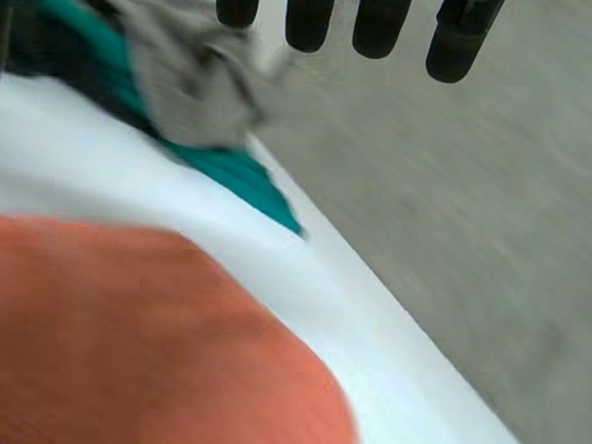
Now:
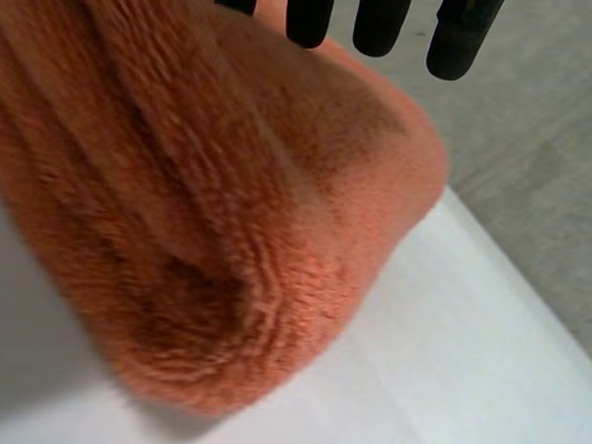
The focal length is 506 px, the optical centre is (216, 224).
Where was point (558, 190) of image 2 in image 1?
[570, 371]
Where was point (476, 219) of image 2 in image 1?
[486, 401]
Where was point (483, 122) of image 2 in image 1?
[480, 293]
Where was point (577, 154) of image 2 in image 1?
[584, 331]
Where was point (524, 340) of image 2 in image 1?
out of view
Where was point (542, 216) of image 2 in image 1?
[559, 401]
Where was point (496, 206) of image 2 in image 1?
[506, 387]
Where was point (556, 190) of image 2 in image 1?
[569, 370]
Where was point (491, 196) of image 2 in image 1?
[499, 375]
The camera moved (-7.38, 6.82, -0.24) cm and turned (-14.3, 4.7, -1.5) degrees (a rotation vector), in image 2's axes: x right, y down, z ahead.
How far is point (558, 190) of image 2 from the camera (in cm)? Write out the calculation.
Match in image 1: (570, 371)
Lens distortion: small
Corrected for the turn = (570, 371) rotated by (14.3, -4.7, 1.5) degrees = (497, 245)
Shift in x = 497 − 558 = -61 px
Pixels from centre = 497 − 216 = 281 px
Depth = (focal length × move right − pixels from centre × move ahead) ÷ shift = (506 × (-7.38) − 281 × (-0.24)) ÷ (-61) = (-3734.28 − (-67.44)) ÷ (-61) = -3666.84 ÷ (-61) = 60.1 cm
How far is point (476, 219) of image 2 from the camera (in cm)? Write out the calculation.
Match in image 1: (486, 401)
Lens distortion: small
Corrected for the turn = (486, 401) rotated by (14.3, -4.7, 1.5) degrees = (420, 270)
Shift in x = 420 − 476 = -56 px
Pixels from centre = 420 − 216 = 204 px
Depth = (focal length × move right − pixels from centre × move ahead) ÷ shift = (506 × (-7.38) − 204 × (-0.24)) ÷ (-56) = (-3734.28 − (-48.96)) ÷ (-56) = -3685.32 ÷ (-56) = 65.8 cm
